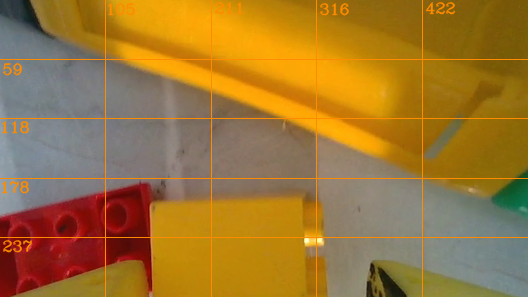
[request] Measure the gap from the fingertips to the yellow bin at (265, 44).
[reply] 5.9 cm
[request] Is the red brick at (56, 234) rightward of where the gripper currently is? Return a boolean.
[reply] False
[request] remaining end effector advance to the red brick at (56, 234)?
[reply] 1.5 cm
